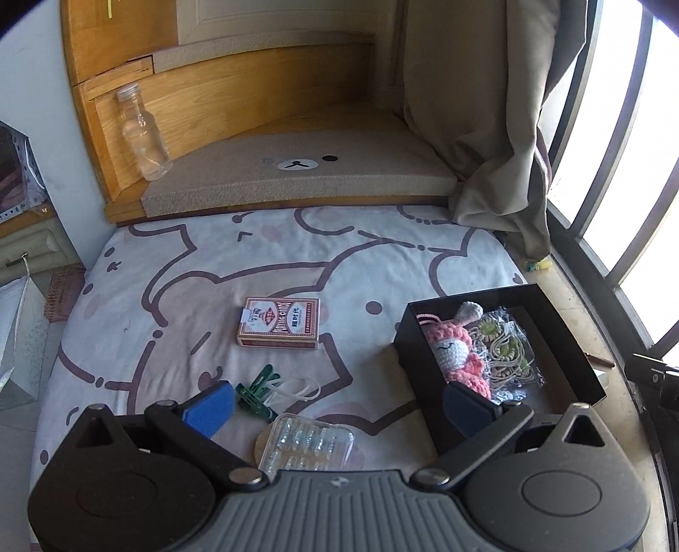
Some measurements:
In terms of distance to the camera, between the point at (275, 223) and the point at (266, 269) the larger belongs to the point at (275, 223).
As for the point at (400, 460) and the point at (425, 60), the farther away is the point at (425, 60).
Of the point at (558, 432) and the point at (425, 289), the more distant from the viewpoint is the point at (425, 289).
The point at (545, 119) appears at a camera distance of 44.9 centimeters.
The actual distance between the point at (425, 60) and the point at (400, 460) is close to 72.0 centimeters.
